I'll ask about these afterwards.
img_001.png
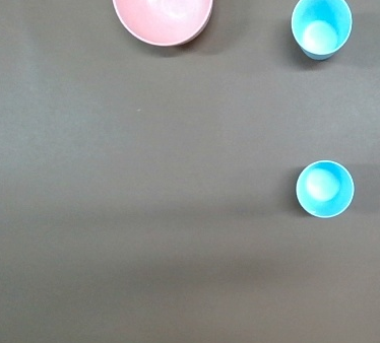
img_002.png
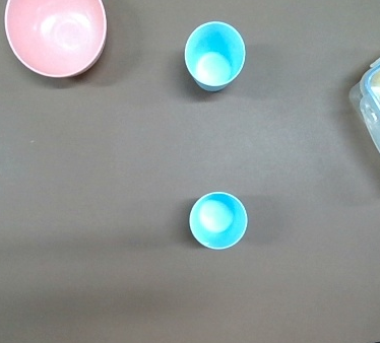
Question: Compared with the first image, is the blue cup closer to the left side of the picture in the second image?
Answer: Yes.

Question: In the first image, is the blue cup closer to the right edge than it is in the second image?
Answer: Yes.

